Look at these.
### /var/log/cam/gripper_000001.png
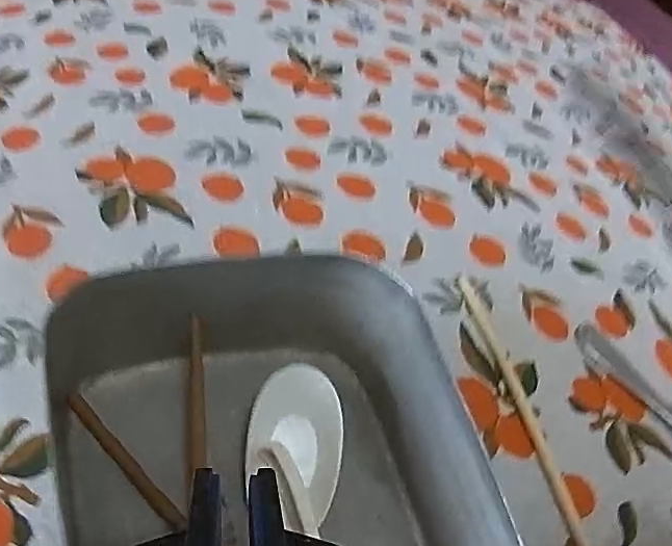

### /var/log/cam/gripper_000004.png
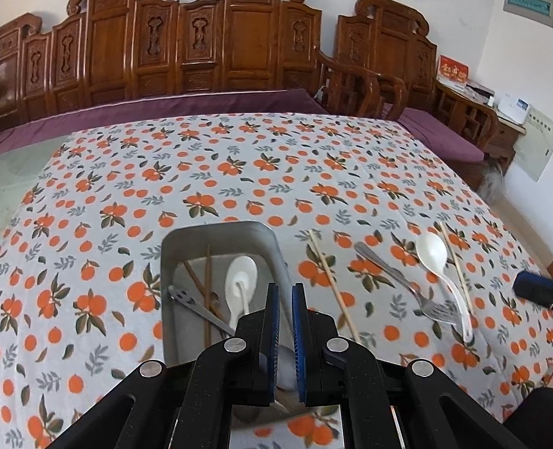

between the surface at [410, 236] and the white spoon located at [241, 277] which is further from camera surface at [410, 236]
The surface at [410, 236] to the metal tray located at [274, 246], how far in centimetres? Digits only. 23.6
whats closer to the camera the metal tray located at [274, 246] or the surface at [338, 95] metal tray located at [274, 246]
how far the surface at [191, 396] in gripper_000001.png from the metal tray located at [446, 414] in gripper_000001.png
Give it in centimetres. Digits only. 9.2
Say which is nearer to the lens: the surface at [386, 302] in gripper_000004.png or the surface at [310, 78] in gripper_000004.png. surface at [386, 302] in gripper_000004.png
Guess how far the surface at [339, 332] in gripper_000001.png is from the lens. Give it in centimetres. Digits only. 24.6
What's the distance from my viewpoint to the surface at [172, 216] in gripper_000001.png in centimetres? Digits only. 29.2
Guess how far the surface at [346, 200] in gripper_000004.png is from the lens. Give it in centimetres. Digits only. 44.5
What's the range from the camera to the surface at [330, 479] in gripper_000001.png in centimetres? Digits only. 20.7
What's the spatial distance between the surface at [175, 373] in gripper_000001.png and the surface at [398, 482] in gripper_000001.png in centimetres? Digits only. 9.3
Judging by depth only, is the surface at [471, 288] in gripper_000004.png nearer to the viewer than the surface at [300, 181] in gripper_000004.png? yes
